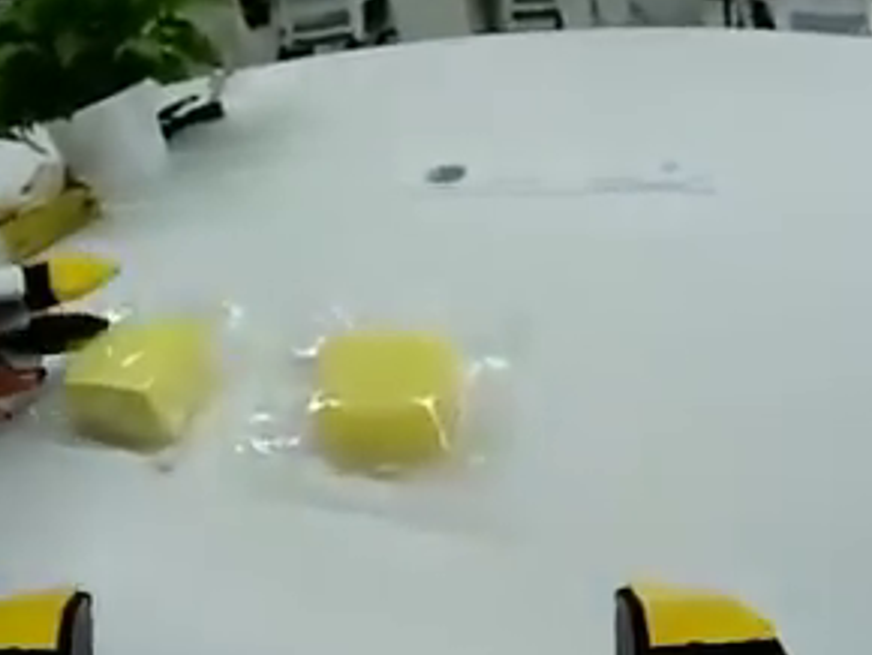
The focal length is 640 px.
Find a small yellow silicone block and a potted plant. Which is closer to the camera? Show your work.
Small yellow silicone block: pixel (386, 407), depth ≈ 31.1 cm
Potted plant: pixel (91, 31), depth ≈ 65.1 cm
Compare the depths: 31.1 < 65.1
Answer: small yellow silicone block
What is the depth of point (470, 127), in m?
0.679
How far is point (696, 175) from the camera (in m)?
0.489
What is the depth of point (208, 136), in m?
0.893
